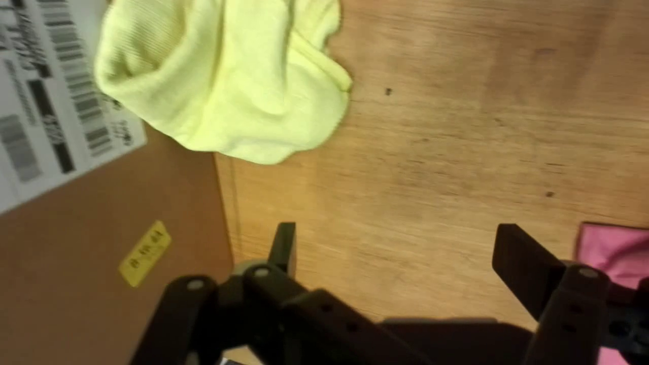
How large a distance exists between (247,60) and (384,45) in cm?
10.1

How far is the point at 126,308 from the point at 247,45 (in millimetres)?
211

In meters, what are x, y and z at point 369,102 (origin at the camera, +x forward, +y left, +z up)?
(0.292, -0.035, 0.063)

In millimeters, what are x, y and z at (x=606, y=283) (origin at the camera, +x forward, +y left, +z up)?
(110, -84, -30)

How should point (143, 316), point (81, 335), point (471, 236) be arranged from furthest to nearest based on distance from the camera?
point (471, 236), point (143, 316), point (81, 335)

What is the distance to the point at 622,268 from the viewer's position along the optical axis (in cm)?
26.0

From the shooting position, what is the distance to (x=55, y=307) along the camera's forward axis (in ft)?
0.703

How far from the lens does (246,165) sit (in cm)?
35.7

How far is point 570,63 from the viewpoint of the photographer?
23.9 cm

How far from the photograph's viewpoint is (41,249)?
202mm

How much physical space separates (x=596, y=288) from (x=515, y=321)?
0.874 feet

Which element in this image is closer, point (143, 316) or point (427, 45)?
point (427, 45)

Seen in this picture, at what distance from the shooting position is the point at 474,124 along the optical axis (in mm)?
274

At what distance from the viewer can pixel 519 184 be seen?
0.282 metres

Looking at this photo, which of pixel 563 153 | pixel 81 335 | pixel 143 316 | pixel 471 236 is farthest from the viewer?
pixel 471 236

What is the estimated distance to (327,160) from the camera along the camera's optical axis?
0.327 metres

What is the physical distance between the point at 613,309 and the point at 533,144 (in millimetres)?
182

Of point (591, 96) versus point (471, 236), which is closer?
point (591, 96)

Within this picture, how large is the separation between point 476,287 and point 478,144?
5.35 inches

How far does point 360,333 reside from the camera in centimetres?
8.2

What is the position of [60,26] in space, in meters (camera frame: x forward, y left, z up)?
(0.202, 0.142, 0.084)

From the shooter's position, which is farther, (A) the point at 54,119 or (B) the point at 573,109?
(B) the point at 573,109

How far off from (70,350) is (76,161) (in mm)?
115
